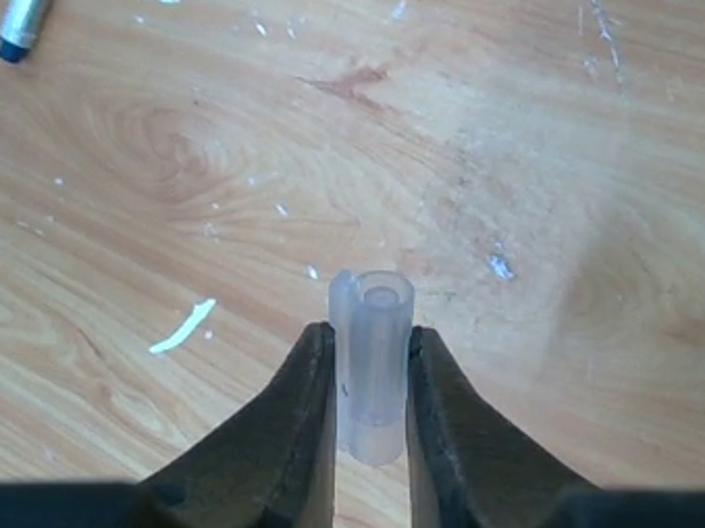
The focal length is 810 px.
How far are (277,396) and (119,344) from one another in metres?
0.189

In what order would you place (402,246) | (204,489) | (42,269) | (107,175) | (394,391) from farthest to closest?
1. (42,269)
2. (107,175)
3. (402,246)
4. (394,391)
5. (204,489)

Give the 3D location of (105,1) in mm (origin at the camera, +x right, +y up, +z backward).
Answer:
(-83, 88, -270)

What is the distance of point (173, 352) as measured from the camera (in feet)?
0.892

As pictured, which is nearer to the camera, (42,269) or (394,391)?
(394,391)

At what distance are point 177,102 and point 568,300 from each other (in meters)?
0.138

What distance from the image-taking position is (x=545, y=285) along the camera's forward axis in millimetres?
207

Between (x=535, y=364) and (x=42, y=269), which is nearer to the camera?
(x=535, y=364)

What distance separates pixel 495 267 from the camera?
21.3cm

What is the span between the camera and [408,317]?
0.460 ft

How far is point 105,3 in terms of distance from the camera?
27.0 cm

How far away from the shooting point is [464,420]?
0.325 feet

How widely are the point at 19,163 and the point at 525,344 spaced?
0.646ft

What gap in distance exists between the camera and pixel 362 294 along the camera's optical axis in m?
0.138

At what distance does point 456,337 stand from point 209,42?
0.390 ft

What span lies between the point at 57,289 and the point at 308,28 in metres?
0.138

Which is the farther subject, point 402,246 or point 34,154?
point 34,154

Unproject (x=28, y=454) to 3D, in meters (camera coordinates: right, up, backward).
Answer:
(-0.123, -0.072, -0.314)

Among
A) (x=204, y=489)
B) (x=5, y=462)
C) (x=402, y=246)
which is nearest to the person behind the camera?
(x=204, y=489)

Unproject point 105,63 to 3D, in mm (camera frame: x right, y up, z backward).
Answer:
(-83, 68, -273)

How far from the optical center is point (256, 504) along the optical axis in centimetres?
7.3

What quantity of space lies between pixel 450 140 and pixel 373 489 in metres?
0.104

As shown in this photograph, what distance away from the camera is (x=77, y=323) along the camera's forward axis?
293mm
